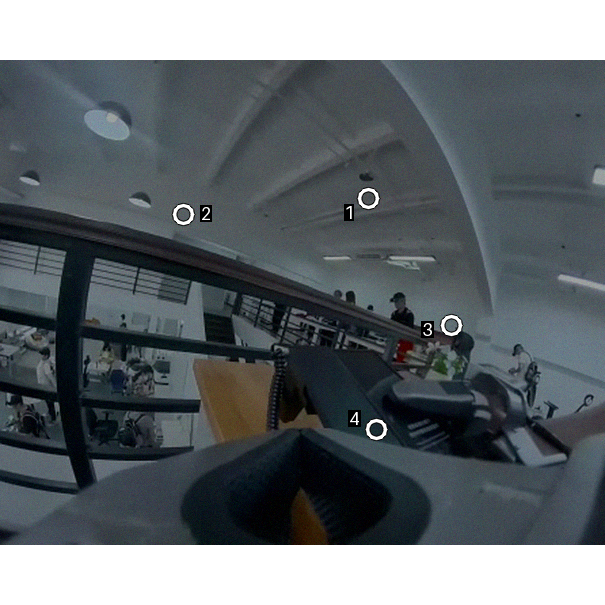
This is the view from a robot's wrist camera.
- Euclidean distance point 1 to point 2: 4.8m.
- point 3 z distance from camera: 4.7m.
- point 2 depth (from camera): 5.1m.
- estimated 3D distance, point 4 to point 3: 6.0m.
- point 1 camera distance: 4.1m.
